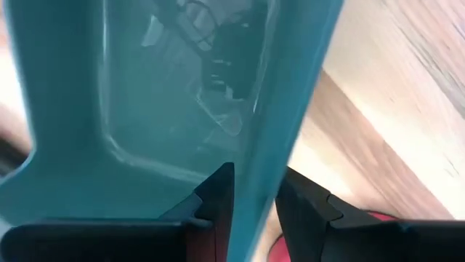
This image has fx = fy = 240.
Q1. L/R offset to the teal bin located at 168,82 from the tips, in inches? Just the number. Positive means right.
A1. -2.2

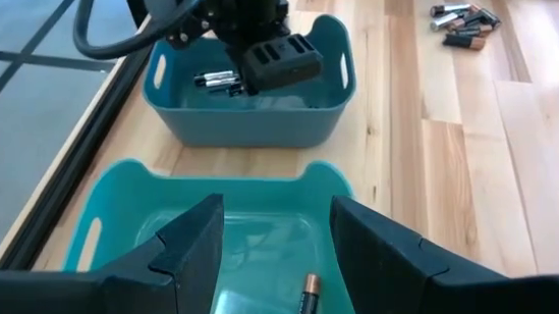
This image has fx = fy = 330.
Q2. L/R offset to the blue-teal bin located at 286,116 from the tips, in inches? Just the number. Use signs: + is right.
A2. 0.9

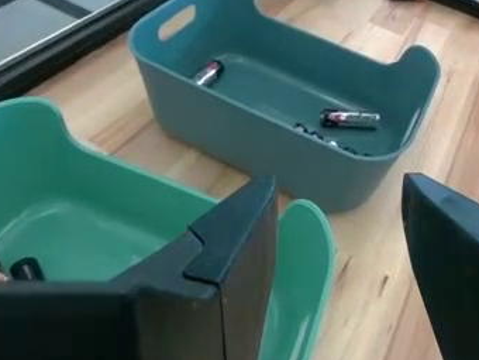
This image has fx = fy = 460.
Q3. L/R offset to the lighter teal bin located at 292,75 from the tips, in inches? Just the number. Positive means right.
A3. -0.8

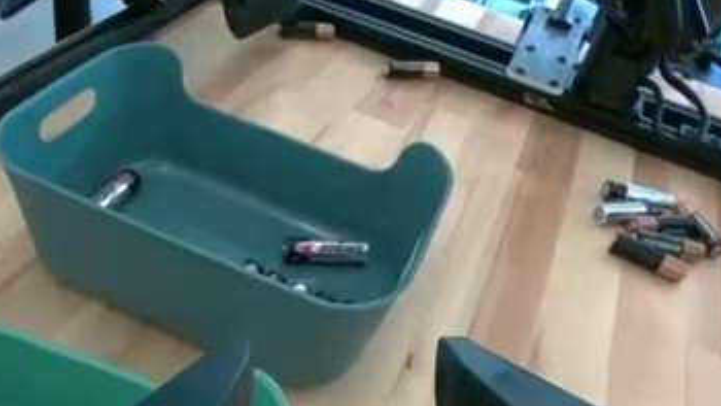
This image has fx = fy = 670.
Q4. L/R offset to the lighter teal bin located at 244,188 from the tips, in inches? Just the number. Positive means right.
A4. -1.5

